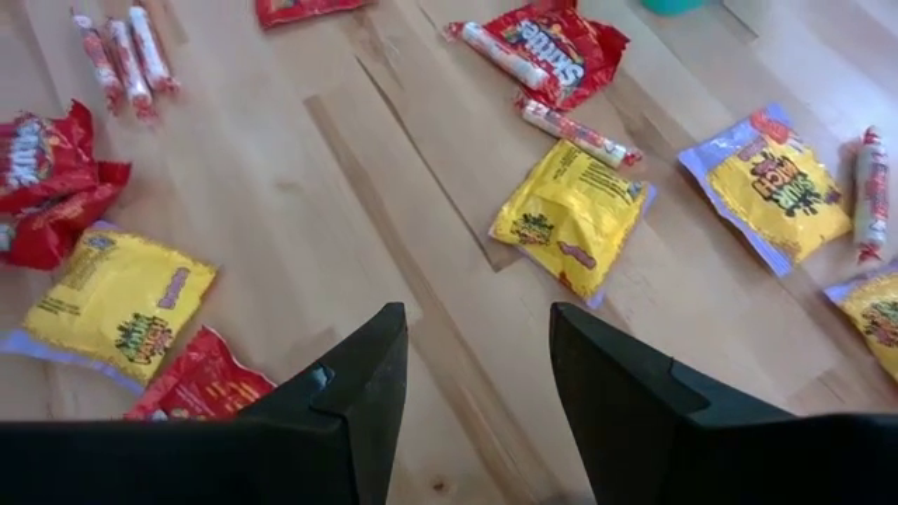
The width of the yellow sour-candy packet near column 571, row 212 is 6.3 centimetres.
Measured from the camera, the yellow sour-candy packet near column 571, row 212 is 23.3 centimetres away.
